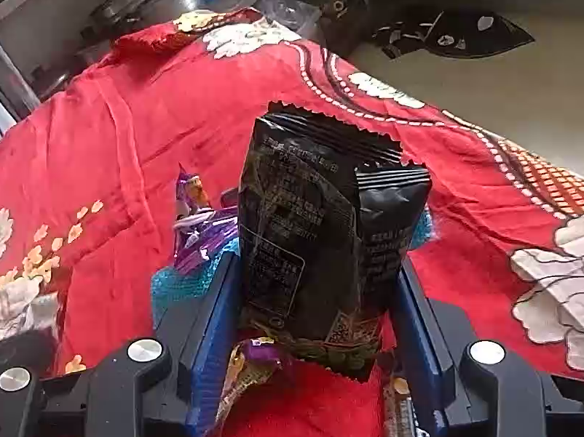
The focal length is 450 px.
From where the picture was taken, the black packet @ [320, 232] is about 4.2 inches away.
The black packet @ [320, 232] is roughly 1.8 inches across.
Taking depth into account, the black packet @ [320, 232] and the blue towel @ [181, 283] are 6.3 inches apart.
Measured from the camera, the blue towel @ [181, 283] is 9.3 inches away.
